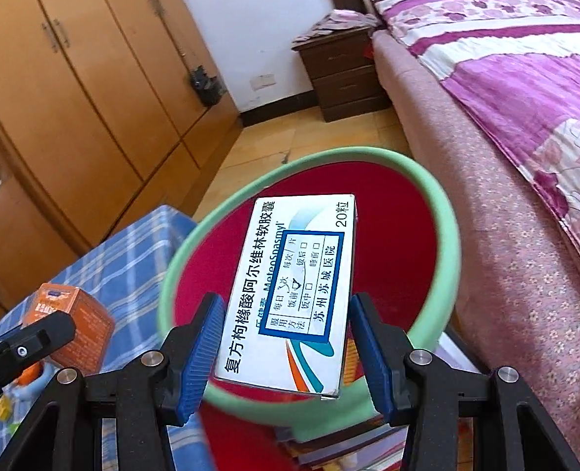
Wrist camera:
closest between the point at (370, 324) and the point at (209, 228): the point at (370, 324)
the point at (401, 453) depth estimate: 31.8 cm
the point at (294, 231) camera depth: 13.3 cm
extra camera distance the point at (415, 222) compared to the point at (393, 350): 15.5 cm
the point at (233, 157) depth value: 187.8 cm
